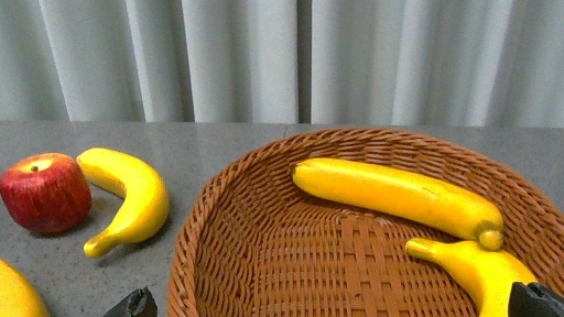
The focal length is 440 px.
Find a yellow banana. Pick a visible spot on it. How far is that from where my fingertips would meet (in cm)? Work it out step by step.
Where the fingertips would meet: at (318, 296), depth ≈ 10.0 cm
Yellow banana: at (433, 203), depth ≈ 34.4 cm
Forward = object depth - fingertip depth = 34.4 - 10.0 = 24.4 cm
Right of the fingertips ≈ 11.0 cm
Down from the fingertips ≈ -1.8 cm
Straight-line distance = √(forward² + right² + down²) = √(24.4² + 11.0² + (-1.8)²) = 26.8 cm
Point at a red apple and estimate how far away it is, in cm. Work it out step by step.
Pixel: (44, 189)
Edges: (28, 158), (65, 231)
Apparent size = √((65 - 28)² + (231 - 158)²) = 82 px
True size ≈ 7.0 cm
Depth = focal length × true size / apparent size = 440 × 7.0 / 82 = 37.6 cm
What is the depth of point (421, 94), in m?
0.62
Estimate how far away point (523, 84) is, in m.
0.61
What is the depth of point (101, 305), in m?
0.31
